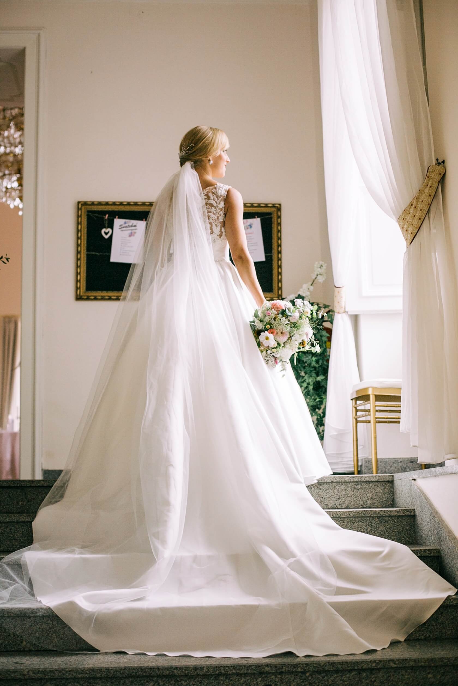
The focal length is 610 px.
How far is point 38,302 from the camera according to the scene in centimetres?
465

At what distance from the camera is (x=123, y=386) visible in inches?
98.6

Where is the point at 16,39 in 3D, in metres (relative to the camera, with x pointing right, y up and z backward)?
(-1.71, 2.45, -4.89)

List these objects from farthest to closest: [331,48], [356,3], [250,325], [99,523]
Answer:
[331,48]
[356,3]
[250,325]
[99,523]

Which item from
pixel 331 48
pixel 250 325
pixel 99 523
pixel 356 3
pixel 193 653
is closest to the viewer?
pixel 193 653

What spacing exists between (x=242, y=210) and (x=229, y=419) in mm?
1015

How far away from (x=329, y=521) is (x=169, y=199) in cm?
153

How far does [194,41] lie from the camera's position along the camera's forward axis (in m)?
5.02

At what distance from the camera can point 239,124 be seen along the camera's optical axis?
4.95m

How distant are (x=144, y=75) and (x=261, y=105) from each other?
98cm

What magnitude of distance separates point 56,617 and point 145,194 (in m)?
3.57

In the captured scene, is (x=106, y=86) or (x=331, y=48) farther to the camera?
(x=106, y=86)

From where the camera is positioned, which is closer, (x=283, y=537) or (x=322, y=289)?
(x=283, y=537)

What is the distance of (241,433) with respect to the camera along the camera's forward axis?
229 cm

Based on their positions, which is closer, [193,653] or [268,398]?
[193,653]

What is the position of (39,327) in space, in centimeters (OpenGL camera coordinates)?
(-145, 12, -465)

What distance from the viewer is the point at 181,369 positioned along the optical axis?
237 centimetres

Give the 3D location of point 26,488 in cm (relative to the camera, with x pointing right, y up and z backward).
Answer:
(-101, -73, -304)

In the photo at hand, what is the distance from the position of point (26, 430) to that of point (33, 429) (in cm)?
5

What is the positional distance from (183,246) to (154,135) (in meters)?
2.68

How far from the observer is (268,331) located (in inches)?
102

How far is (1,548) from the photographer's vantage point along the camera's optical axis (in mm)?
2639

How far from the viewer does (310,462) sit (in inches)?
101
